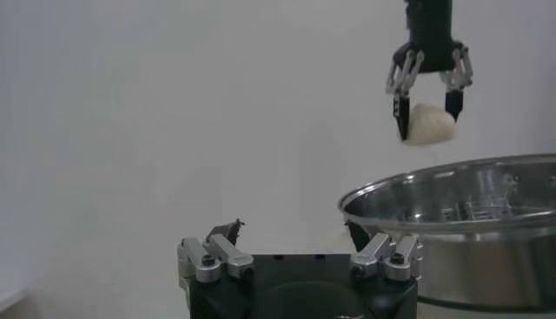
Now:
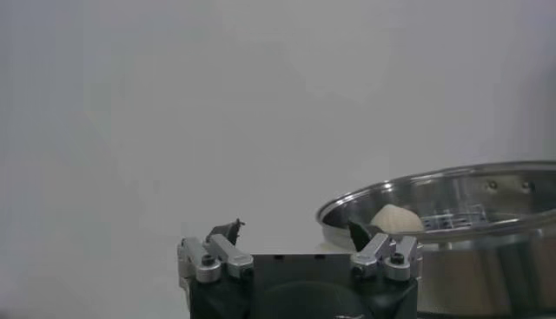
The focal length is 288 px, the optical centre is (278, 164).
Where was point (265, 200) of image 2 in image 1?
[283, 190]
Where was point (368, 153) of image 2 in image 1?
[387, 145]
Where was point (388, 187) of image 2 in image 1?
[410, 178]
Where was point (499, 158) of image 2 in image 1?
[522, 150]
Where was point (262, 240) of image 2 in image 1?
[280, 229]
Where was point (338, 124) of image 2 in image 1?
[357, 115]
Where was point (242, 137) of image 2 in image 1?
[261, 127]
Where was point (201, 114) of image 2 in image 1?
[221, 104]
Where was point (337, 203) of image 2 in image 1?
[358, 193]
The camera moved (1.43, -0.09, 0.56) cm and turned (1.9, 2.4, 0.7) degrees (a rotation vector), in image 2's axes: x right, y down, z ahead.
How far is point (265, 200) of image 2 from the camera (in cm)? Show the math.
In image 1: (283, 190)
Lens distortion: small
Corrected for the turn = (283, 190) rotated by (-1.9, -2.4, -0.7) degrees = (271, 200)
Parallax in x = 271 - 265 = 6 px, too small to triangulate
Depth by eye: about 64.1 cm
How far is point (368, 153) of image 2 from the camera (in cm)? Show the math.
In image 1: (387, 145)
Lens distortion: small
Corrected for the turn = (387, 145) rotated by (-1.9, -2.4, -0.7) degrees = (373, 154)
Parallax in x = 373 - 368 = 5 px, too small to triangulate
Depth by eye: about 69.1 cm
